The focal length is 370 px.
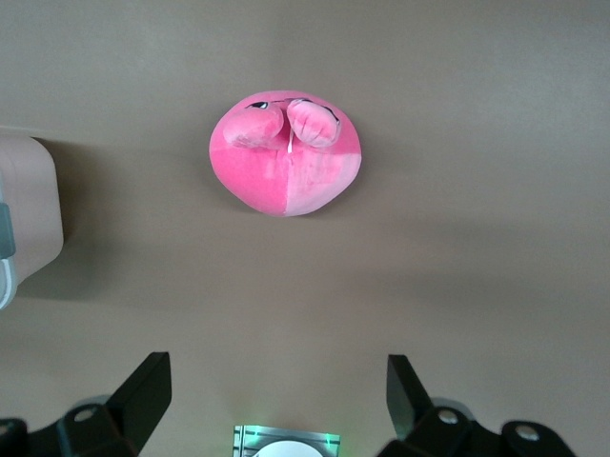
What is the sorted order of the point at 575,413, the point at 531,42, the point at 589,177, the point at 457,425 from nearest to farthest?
the point at 457,425 < the point at 531,42 < the point at 589,177 < the point at 575,413

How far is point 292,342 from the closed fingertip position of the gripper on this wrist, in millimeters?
472

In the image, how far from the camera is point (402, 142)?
522 mm

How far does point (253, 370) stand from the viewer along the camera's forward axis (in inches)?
25.02

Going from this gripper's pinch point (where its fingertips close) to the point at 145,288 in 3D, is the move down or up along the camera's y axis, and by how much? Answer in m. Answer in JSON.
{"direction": "down", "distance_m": 0.036}

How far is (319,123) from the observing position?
33.6 centimetres

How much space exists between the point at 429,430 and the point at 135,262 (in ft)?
1.883

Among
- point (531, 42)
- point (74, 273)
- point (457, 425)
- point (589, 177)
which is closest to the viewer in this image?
point (457, 425)

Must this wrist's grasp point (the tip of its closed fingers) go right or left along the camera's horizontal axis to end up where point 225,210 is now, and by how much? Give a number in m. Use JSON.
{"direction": "left", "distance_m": 0.113}

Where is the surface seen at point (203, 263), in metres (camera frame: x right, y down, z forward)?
(-0.164, 0.053, 0.582)

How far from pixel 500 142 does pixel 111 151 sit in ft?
1.836

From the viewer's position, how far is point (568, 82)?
0.494 meters

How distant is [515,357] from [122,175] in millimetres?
694

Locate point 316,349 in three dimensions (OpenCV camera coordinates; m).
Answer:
(0.016, 0.202, 0.620)

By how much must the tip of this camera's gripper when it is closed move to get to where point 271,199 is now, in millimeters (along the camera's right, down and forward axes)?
(-30, -94, 255)

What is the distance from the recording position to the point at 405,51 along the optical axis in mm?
489

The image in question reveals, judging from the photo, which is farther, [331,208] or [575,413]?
[575,413]

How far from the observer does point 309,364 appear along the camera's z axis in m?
0.629

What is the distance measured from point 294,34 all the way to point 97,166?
0.340 m

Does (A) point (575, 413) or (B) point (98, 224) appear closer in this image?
(B) point (98, 224)

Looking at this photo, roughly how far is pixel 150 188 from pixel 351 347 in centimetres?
41.0

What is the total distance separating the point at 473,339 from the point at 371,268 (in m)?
0.215

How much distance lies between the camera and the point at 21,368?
0.647 m

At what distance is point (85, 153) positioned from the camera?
0.537 m

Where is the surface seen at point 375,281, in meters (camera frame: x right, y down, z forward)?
(0.107, 0.081, 0.583)

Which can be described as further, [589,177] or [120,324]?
[120,324]

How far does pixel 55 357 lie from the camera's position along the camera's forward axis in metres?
0.639
